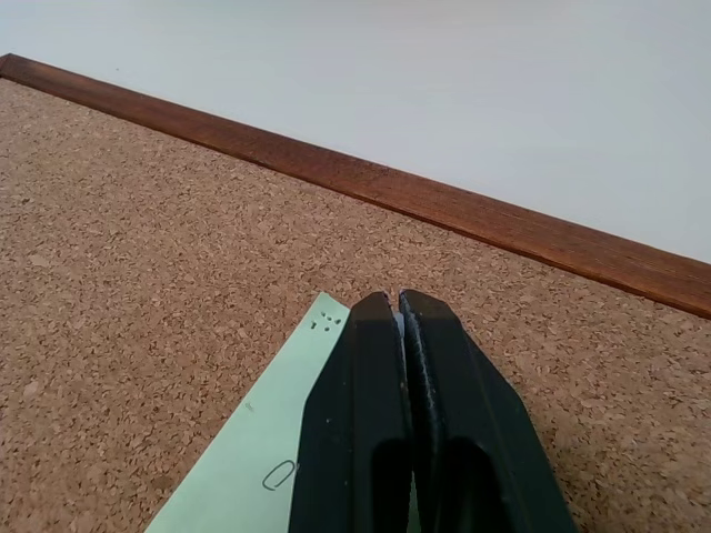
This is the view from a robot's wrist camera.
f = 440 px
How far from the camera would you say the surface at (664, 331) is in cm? 10.7 cm
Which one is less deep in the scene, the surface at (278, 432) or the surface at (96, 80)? the surface at (278, 432)
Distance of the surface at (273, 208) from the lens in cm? 14.6 cm
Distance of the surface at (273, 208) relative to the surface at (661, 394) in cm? 11.8 cm
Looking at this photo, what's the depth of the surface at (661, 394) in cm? 9.6 cm
